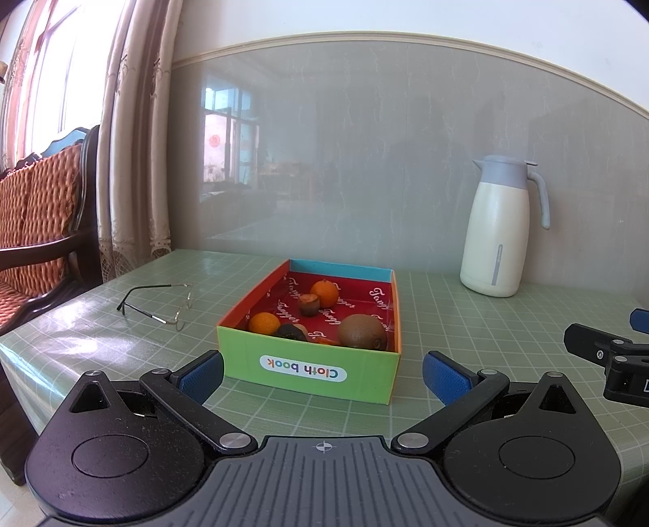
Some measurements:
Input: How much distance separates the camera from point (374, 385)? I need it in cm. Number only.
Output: 24.6
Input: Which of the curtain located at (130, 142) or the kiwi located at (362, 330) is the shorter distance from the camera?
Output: kiwi
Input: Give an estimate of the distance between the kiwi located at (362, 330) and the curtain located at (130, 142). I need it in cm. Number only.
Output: 71.2
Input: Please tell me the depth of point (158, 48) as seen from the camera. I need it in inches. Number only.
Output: 20.7
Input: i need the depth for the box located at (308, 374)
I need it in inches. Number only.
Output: 10.0
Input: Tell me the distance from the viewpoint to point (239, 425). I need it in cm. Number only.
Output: 22.0
